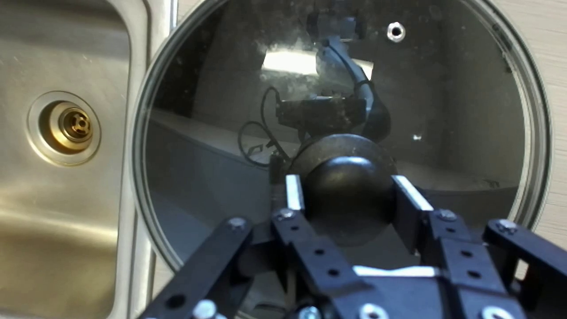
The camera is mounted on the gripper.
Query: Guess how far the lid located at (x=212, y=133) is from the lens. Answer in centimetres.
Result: 20.5 cm.
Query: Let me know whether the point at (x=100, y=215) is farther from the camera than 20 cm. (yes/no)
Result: Yes.
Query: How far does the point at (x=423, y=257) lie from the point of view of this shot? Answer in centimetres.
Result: 13.3 cm.
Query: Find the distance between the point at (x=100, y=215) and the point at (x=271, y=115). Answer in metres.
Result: 0.455 m.
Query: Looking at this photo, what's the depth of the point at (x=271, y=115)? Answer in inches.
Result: 7.9 in.
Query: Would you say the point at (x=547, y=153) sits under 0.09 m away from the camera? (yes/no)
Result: No.
